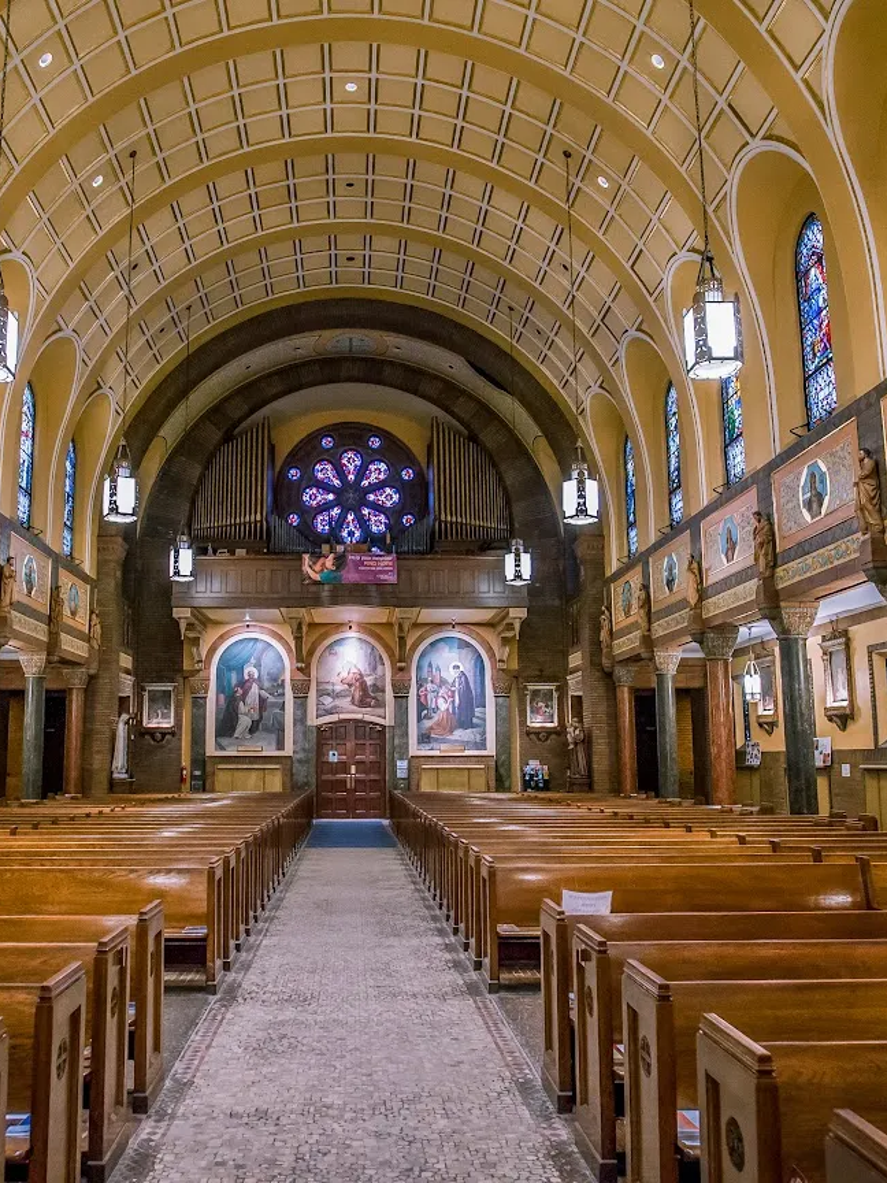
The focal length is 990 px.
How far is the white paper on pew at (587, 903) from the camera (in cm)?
512.1
